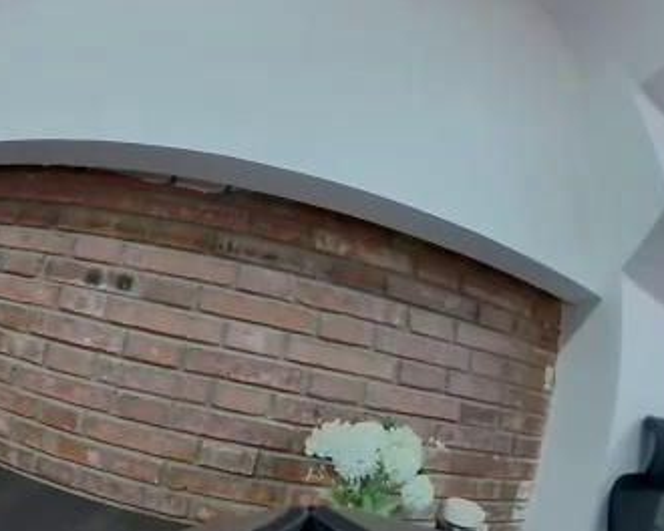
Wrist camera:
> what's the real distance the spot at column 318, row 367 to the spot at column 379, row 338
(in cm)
I'd say 13.9cm.
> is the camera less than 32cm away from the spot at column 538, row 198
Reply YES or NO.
NO
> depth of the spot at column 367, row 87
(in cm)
About 62.0cm.
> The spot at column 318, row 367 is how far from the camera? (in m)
The camera is 0.561m from the spot at column 318, row 367.
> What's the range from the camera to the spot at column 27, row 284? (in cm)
Its depth is about 47.5cm.
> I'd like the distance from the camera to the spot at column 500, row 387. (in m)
That's 0.643m.
